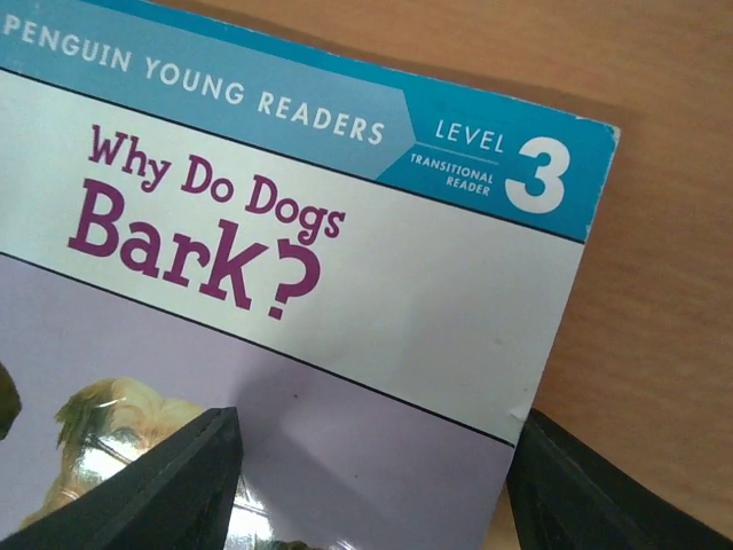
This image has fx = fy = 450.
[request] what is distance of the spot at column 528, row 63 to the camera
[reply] 9.4 centimetres
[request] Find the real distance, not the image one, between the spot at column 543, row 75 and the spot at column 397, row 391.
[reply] 7.3 centimetres
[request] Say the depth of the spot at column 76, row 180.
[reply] 10.3 centimetres
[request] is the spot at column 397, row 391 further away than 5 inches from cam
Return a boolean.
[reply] False
